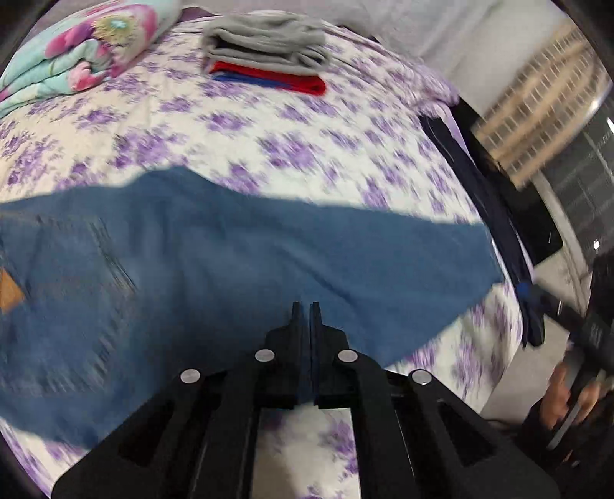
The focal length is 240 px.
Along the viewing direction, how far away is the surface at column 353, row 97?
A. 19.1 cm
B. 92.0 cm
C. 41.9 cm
C
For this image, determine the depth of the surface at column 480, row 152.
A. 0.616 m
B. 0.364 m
A
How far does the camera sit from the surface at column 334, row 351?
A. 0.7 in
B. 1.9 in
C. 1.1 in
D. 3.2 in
D
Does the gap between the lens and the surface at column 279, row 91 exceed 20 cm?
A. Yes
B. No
A
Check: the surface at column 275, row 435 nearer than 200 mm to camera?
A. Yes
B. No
A
